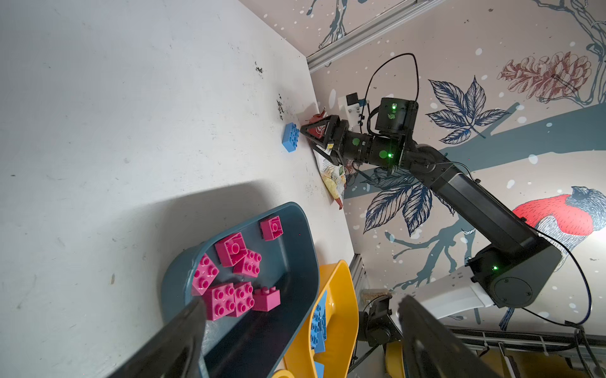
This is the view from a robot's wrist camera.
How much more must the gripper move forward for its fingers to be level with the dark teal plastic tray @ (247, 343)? 106mm.
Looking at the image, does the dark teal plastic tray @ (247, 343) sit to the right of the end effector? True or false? False.
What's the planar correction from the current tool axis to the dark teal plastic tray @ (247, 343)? 72mm left and 219mm down.
